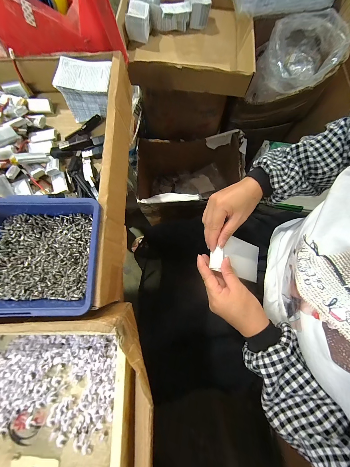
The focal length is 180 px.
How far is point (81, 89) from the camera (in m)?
0.239
